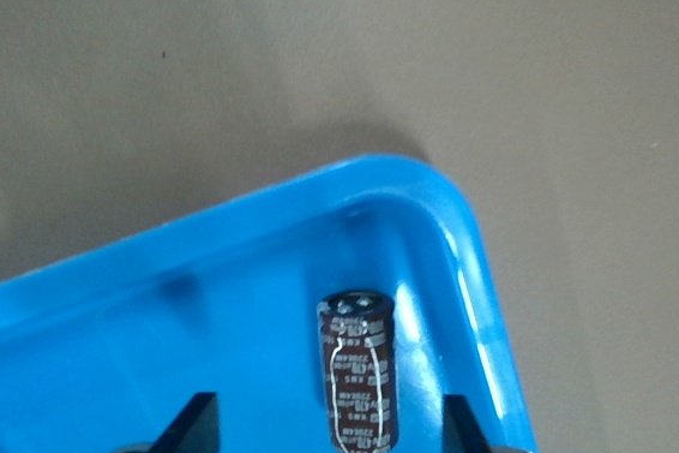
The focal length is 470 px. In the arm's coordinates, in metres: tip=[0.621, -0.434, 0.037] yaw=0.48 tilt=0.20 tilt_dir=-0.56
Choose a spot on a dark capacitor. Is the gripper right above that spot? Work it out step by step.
Dark capacitor: pixel (358, 373)
Going straight down, the gripper lands at: (327, 401)
Offset right in the image ≈ 0.011 m
Offset up in the image ≈ 0.013 m
Image right, in the arm's axes = (cos(yaw), sin(yaw)) = (cos(0.48), sin(0.48)) = (0.887, 0.462)
Image up, in the arm's axes = (-sin(yaw), cos(yaw)) = (-0.462, 0.887)
Move = offset right × image right + offset up × image up = 0.011 × (0.887, 0.462) + 0.013 × (-0.462, 0.887) = (0.004, 0.017) m
New position = tip + move = (0.621, -0.434) + (0.004, 0.017) = (0.625, -0.417) m
Distance to move = √(0.004² + 0.017²) = 0.017 m
Lined up (within 0.02 m)? 0.017 < 0.02, so yes
